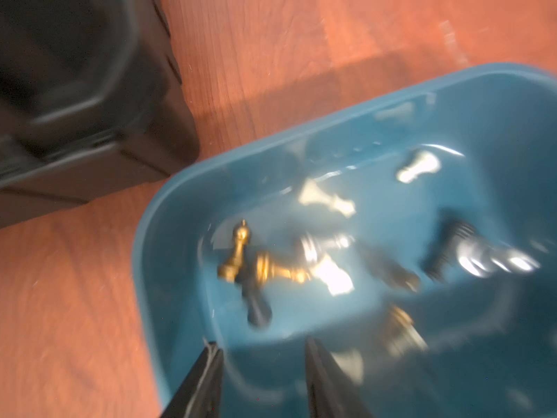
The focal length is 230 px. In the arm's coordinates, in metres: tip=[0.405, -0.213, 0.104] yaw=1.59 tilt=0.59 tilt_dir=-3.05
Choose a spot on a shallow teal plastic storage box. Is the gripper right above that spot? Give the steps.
Shallow teal plastic storage box: pixel (513, 333)
Spot straight below the gripper: (272, 294)
Gap right in the image ≈ 0.165 m
Gap up in the image ≈ -0.019 m
Image right, in the arm's axes = (cos(yaw), sin(yaw)) = (cos(1.59), sin(1.59)) = (-0.019, 1.000)
Image up, in the arm's axes = (-sin(yaw), cos(yaw)) = (-1.000, -0.019)
Move = gap right × image right + gap up × image up = 0.165 × (-0.019, 1.000) + (-0.019) × (-1.000, -0.019) = (0.016, 0.165) m
Target = tip + move = (0.405, -0.213) + (0.016, 0.165) = (0.421, -0.048) m
Distance to move = √(0.016² + 0.165²) = 0.166 m
Lined up (within 0.02 m)? 0.166 ≥ 0.02, so no
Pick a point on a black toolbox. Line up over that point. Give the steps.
Black toolbox: pixel (65, 122)
Spot straight below the gripper: (272, 294)
Gap right in the image ≈ -0.073 m
Gap up in the image ≈ 0.080 m
Image right, in the arm's axes = (cos(yaw), sin(yaw)) = (cos(1.59), sin(1.59)) = (-0.019, 1.000)
Image up, in the arm's axes = (-sin(yaw), cos(yaw)) = (-1.000, -0.019)
Move = gap right × image right + gap up × image up = -0.073 × (-0.019, 1.000) + 0.080 × (-1.000, -0.019) = (-0.079, -0.075) m
Target = tip + move = (0.405, -0.213) + (-0.079, -0.075) = (0.326, -0.288) m
Distance to move = √((-0.079)² + (-0.075)²) = 0.109 m
Lined up already (within 0.02 m)? 0.109 ≥ 0.02, so no
